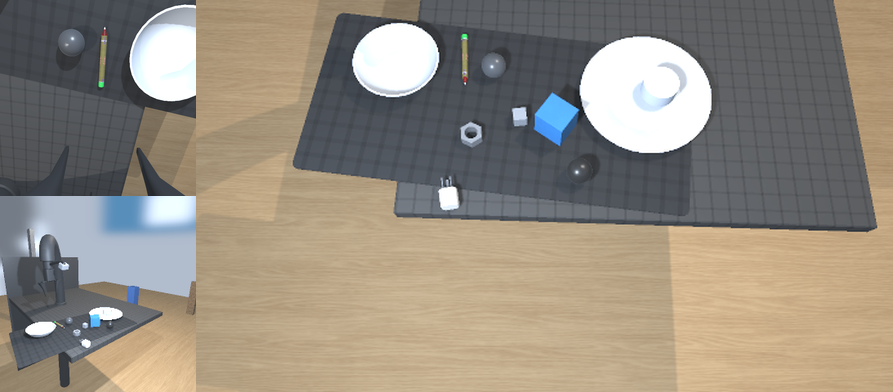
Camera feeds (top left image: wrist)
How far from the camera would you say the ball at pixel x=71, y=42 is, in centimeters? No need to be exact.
27 centimeters
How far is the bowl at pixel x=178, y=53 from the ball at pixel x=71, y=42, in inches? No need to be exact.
7 inches
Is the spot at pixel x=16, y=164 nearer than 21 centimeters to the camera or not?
no
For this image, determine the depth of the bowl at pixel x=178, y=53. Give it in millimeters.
303 millimeters
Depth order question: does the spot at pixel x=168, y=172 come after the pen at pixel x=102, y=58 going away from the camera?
yes
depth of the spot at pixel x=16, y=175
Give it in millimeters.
423 millimeters
